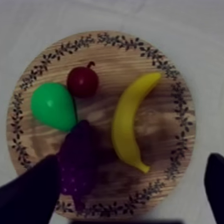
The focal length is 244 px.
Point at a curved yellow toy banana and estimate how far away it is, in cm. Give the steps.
Position in the image: (129, 125)
Opposite edges: (128, 164), (139, 77)
Span in pixels = sqrt((139 - 128)^2 + (164 - 77)^2) = 88 px
Real span: about 12.5 cm
Depth = focal length * real span / span in pixels = 244 * 12.5 / 88 = 34.7 cm
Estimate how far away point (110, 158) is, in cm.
36.5
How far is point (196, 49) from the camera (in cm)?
38.7
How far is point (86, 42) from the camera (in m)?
0.374
